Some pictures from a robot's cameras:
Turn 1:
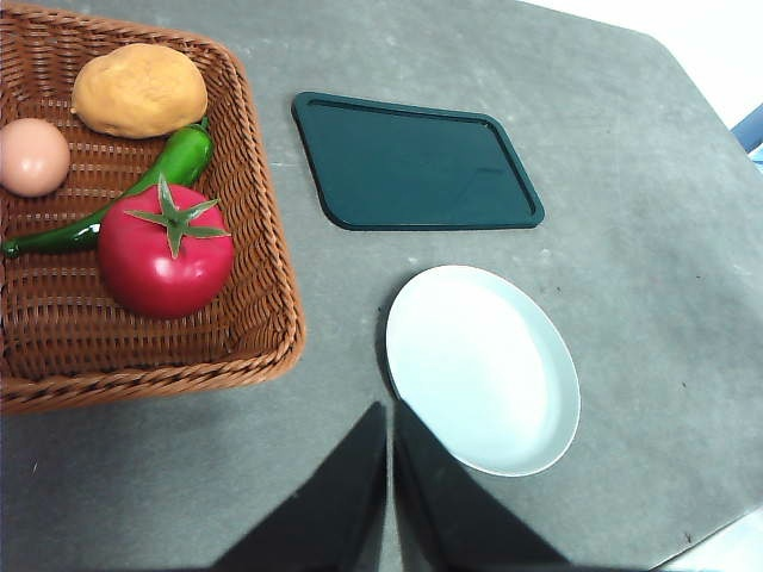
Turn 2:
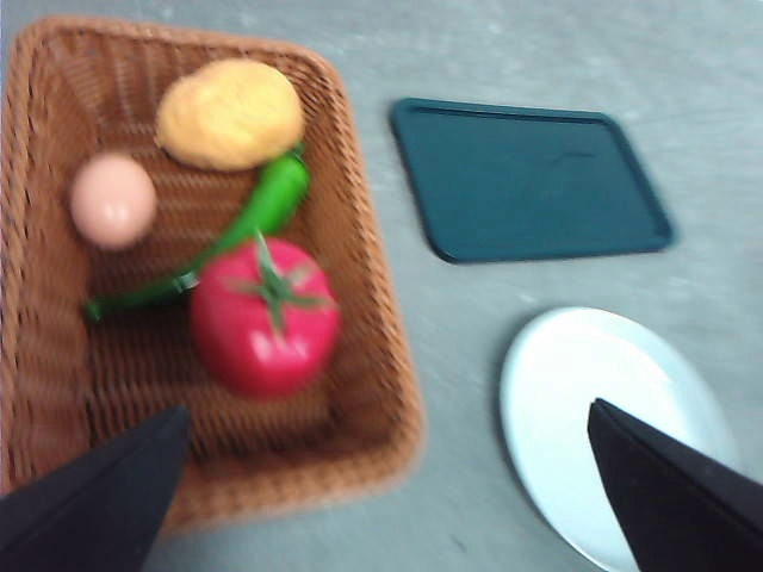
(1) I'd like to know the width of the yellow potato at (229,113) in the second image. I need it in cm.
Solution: 9.1
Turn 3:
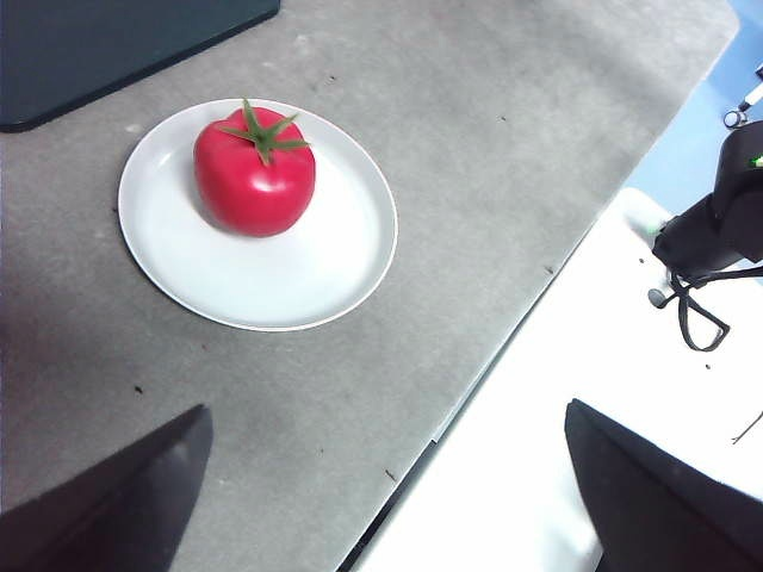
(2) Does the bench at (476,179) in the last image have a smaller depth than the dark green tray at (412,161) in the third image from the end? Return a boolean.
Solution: true
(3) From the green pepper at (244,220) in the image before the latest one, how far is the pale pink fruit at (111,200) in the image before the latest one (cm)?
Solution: 7.3
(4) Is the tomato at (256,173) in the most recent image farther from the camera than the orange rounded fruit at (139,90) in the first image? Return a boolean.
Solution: false
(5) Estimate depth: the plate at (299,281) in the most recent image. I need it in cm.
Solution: 37.6
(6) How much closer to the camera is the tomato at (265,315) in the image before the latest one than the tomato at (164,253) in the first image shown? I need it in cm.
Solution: 4.6
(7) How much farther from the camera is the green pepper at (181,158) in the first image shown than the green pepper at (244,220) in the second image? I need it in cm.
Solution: 6.4
